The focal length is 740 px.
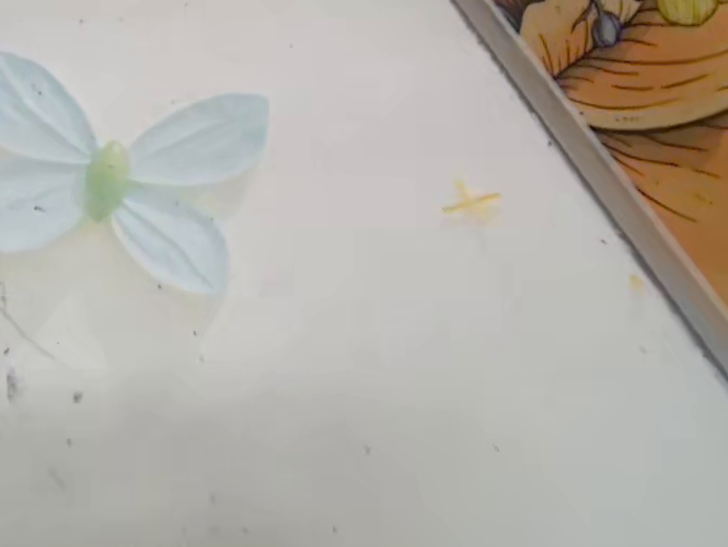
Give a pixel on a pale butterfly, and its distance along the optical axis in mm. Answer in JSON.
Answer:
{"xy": [110, 182], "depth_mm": 220}

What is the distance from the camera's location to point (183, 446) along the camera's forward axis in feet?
0.61

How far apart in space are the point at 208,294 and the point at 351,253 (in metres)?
0.05

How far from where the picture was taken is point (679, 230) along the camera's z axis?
371mm

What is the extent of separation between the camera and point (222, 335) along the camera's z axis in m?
0.21

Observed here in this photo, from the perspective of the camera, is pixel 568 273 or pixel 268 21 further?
pixel 268 21

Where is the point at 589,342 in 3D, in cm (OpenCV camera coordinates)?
(6.1, 1.8, 25.4)

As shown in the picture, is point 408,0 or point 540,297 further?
point 408,0

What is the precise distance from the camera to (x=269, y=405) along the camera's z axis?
202 millimetres

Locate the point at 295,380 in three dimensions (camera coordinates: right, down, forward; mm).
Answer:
(-21, 28, 209)

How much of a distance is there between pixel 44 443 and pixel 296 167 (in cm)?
12.1

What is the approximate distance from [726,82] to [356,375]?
0.688 ft

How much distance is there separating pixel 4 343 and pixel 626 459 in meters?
0.17

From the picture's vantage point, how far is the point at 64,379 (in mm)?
182

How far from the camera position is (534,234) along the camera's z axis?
10.66 inches

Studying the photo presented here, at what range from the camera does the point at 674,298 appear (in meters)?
0.28

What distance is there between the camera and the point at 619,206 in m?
0.29

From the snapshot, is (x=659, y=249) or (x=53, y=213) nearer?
(x=53, y=213)
